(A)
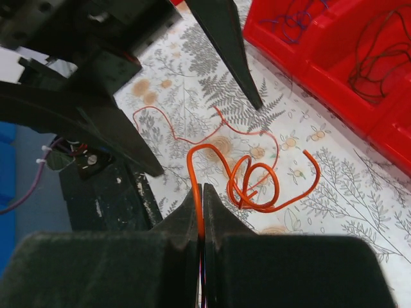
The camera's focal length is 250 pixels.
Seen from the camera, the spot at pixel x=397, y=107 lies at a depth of 0.234 m.
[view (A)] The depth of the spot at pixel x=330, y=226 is 0.267 m.
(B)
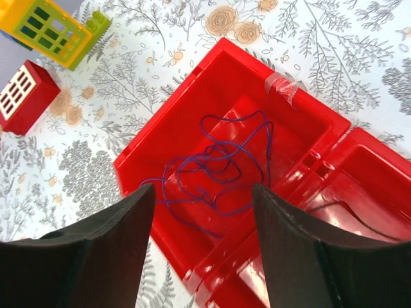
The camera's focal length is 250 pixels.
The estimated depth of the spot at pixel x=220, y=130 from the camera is 0.265 m.
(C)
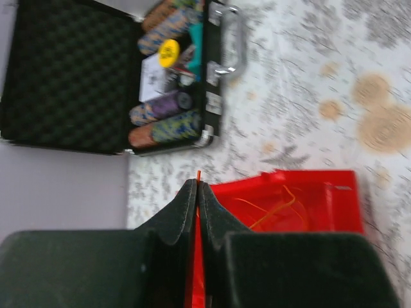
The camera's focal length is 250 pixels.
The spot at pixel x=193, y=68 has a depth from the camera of 0.383 m.
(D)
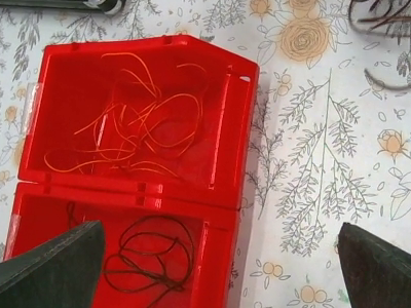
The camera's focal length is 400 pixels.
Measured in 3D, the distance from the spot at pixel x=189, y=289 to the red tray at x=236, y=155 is 0.122 m.
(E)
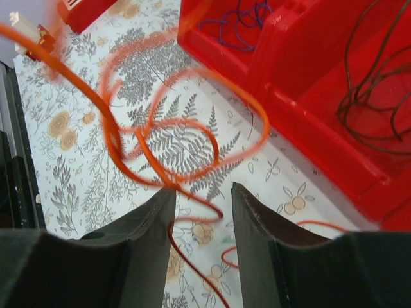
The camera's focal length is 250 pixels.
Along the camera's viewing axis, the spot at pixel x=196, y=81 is 0.278 m out.
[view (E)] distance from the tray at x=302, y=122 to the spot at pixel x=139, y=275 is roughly 0.141 m
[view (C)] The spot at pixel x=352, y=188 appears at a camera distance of 0.211 m.
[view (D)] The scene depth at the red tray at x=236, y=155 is 0.313 m.
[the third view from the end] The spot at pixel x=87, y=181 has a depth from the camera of 0.497 m.
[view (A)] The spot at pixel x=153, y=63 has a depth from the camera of 0.488 m.
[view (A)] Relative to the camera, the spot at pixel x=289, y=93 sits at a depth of 0.352 m.
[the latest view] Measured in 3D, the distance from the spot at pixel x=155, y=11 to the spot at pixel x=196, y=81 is 0.161 m.
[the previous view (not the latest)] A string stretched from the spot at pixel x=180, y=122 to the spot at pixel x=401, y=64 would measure 0.193 m.
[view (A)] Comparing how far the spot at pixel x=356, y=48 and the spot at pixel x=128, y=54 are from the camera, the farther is the spot at pixel x=356, y=48.
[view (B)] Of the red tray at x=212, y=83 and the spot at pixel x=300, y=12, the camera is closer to the red tray at x=212, y=83.
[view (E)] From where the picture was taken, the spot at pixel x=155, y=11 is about 0.360 m away.
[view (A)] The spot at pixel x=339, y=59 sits 0.334 m from the camera.
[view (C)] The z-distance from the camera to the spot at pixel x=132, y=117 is 0.474 m.
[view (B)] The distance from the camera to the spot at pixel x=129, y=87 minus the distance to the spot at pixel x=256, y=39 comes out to 0.055 m.
